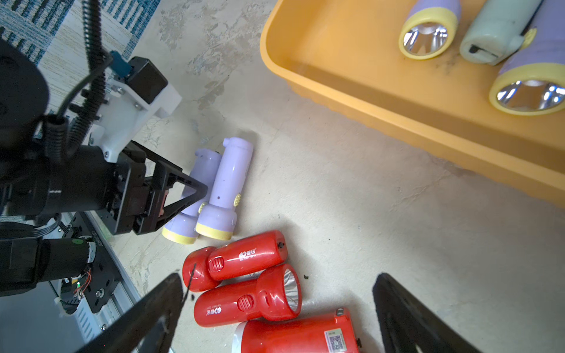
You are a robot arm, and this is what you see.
Q1. Which direction and how far sideways to align the fingertips with the lilac flashlight near (218, 216) in millimetres?
A1. Left by 73 millimeters.

Q2. Is the red flashlight near (267, 297) inside 50 millimeters of the manipulator's finger tips?
A2. No.

Q3. Determine whether the yellow tray near (328, 42) is within 400 millimeters of the end-effector fingertips.
A3. Yes.

Q4. How much reach is still needed along the approach axis to get level with the lilac flashlight near (218, 216) in millimetres?
A4. Roughly 128 millimeters.

